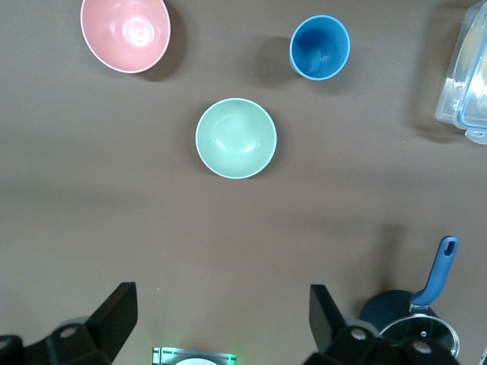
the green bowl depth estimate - 541 mm
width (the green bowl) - 139 mm
